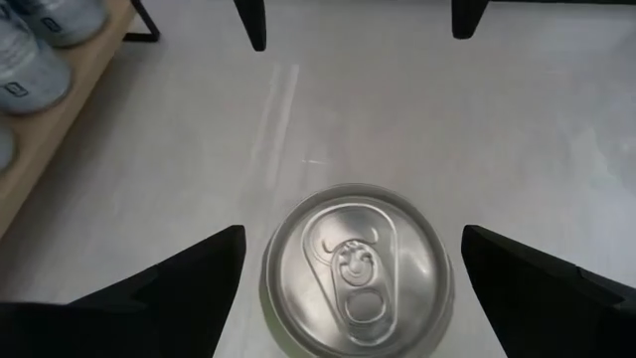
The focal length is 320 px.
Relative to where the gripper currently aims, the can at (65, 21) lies 8.0 inches to the left and 3.4 inches up.
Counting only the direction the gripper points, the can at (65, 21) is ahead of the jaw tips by 6.7 inches.
